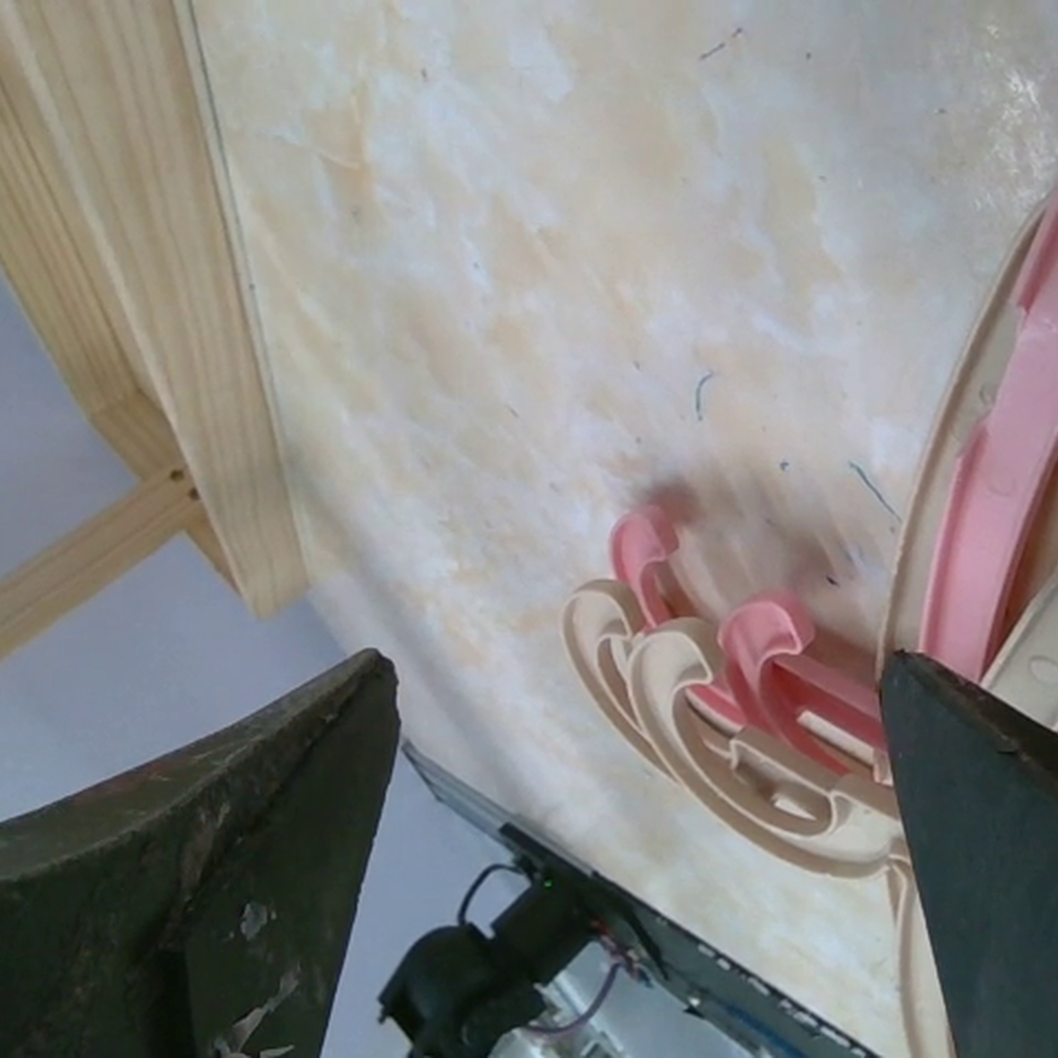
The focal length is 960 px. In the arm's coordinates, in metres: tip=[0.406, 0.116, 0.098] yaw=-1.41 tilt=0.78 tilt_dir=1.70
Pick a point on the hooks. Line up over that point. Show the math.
Hooks: pixel (728, 739)
Going straight down, the gripper lands at: (921, 437)
Error right in the picture ≈ -0.016 m
Error up in the picture ≈ -0.100 m
Picture right, in the arm's axes = (cos(yaw), sin(yaw)) = (cos(-1.41), sin(-1.41)) = (0.160, -0.987)
Picture up, in the arm's axes = (-sin(yaw), cos(yaw)) = (0.987, 0.160)
Move = error right × picture right + error up × picture up = -0.016 × (0.160, -0.987) + (-0.100) × (0.987, 0.160) = (-0.101, 0.000) m
Target = tip + move = (0.406, 0.116) + (-0.101, 0.000) = (0.305, 0.116) m
Distance to move = √((-0.101)² + 0.000²) = 0.101 m
Lined up to begin with (within 0.02 m)? 0.101 ≥ 0.02, so no
